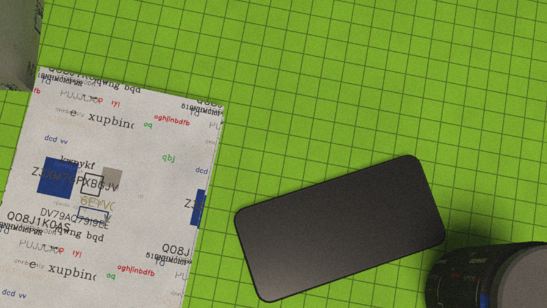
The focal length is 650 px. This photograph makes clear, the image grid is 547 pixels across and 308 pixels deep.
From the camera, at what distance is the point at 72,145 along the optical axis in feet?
1.533

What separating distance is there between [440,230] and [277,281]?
0.131 metres

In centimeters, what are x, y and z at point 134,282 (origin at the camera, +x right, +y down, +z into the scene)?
(-9.7, 8.9, 45.4)

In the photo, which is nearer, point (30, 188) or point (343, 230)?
point (30, 188)

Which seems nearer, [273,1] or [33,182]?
[33,182]

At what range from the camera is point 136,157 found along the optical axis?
469 millimetres

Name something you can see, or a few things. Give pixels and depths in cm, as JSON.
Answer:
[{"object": "phone", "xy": [338, 228], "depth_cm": 49.7}]

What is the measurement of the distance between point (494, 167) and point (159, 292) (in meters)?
0.279

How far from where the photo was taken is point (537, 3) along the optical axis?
55.0cm

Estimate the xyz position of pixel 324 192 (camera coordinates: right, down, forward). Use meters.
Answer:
(0.039, 0.029, 0.501)

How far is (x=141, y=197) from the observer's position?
1.524 ft

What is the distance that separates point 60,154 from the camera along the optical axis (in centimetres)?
46.5

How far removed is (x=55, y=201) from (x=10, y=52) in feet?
0.352

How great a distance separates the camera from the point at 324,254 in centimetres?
49.3

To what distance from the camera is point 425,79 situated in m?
0.531

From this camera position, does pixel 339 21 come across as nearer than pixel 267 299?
No

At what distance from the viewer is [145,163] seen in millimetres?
469

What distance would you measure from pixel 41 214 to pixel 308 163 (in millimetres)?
201
